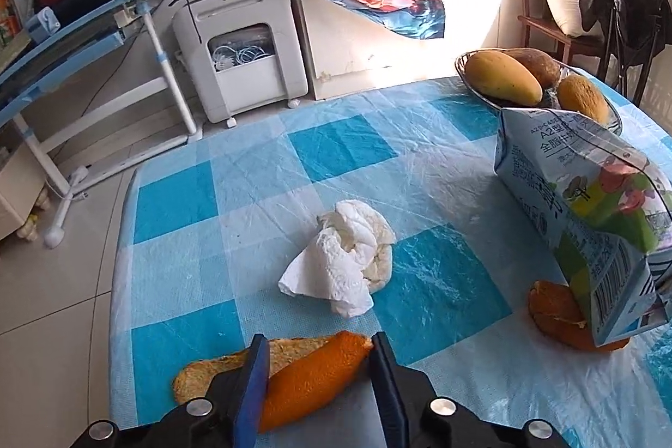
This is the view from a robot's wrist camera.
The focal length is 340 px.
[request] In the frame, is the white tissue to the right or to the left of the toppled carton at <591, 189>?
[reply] left
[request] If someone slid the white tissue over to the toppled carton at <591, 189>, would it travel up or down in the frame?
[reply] up
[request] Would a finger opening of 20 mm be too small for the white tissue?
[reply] Yes.
